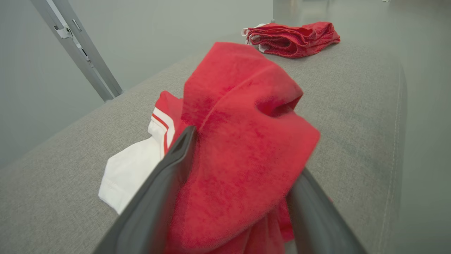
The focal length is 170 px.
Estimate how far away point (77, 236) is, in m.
0.150
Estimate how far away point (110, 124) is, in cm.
27.6
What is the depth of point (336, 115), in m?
0.227
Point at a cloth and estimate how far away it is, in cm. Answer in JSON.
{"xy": [291, 42], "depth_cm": 32.0}
